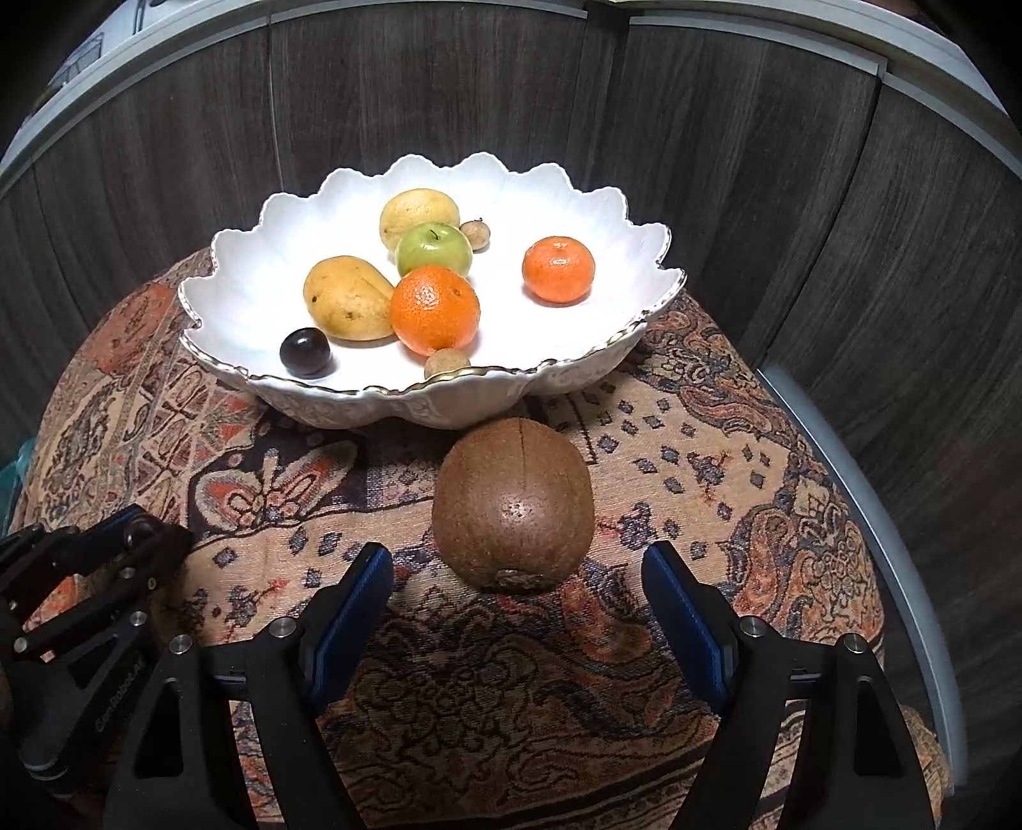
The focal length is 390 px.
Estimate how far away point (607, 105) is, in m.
0.40
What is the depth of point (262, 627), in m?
0.12
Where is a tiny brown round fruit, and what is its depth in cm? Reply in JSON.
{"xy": [512, 505], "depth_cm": 11.5}
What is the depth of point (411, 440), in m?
0.18
